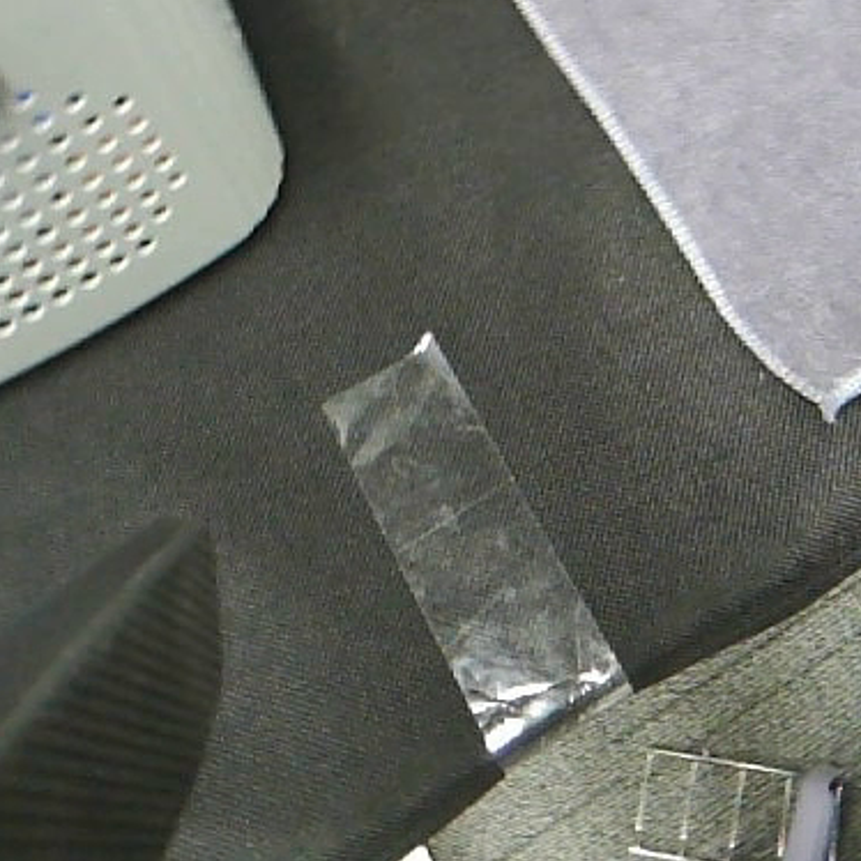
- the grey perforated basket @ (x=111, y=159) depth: 34.5 centimetres
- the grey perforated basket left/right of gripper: left
